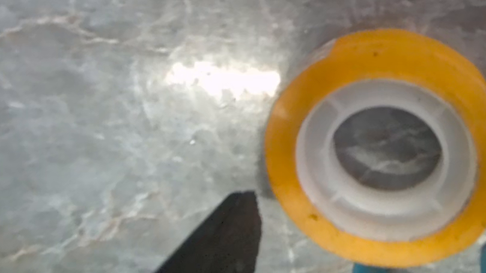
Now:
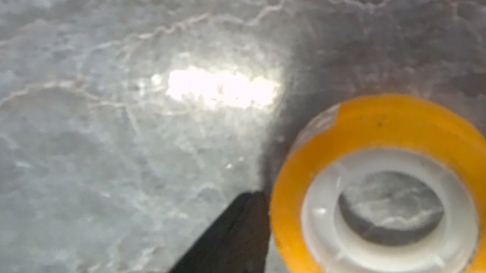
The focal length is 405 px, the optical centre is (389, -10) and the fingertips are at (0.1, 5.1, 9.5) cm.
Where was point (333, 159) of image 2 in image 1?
[328, 93]
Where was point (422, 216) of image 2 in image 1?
[419, 159]
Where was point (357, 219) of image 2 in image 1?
[352, 162]
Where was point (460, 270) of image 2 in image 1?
[457, 212]
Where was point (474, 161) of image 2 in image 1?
[472, 94]
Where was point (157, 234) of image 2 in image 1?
[151, 179]
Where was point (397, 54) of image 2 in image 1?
out of view
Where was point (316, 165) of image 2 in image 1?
[310, 101]
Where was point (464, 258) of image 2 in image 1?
[461, 200]
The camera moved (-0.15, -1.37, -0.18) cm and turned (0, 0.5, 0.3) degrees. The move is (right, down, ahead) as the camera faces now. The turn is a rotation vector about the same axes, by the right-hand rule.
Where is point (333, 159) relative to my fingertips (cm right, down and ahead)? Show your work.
Same point in image 1: (328, 93)
Lens distortion: small
Corrected for the turn = (328, 93) rotated by (0, -0.5, -0.3) degrees = (325, 93)
Parallax in y = 93 − 159 = -66 px
Pixels from centre = 93 − (-10) = 103 px
Depth = (focal length × move down − pixels from centre × move ahead) ÷ parallax = (405 × (-1.37) − 103 × (-0.18)) ÷ (-66) = (-554.85 − (-18.54)) ÷ (-66) = -536.31 ÷ (-66) = 8.1 cm
Right of the camera ≈ -1.1 cm
Down from the camera ≈ 3.2 cm
From the fingertips = (right, down, depth) − fingertips = (-1.1, 3.2, 8.1) − (0.1, 5.1, 9.5) = (-1.2, -1.9, -1.4) cm
Would closing now pinch that exact spot? no
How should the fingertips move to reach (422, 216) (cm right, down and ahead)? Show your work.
Same point in image 1: (419, 159)
Lens distortion: small
Corrected for the turn = (419, 159) rotated by (0, -0.5, -0.3) degrees = (416, 159)
Parallax in y = 159 − 216 = -57 px
Pixels from centre = 159 − (-10) = 169 px
Depth = (focal length × move down − pixels from centre × move ahead) ÷ parallax = (405 × (-1.37) − 169 × (-0.18)) ÷ (-57) = (-554.85 − (-30.42)) ÷ (-57) = -524.43 ÷ (-57) = 9.2 cm
Right of the camera ≈ 0.8 cm
Down from the camera ≈ 4.8 cm
From the fingertips = (right, down, depth) − fingertips = (0.8, 4.8, 9.2) − (0.1, 5.1, 9.5) = (0.7, -0.3, -0.3) cm
Would closing now pinch that exact spot? yes
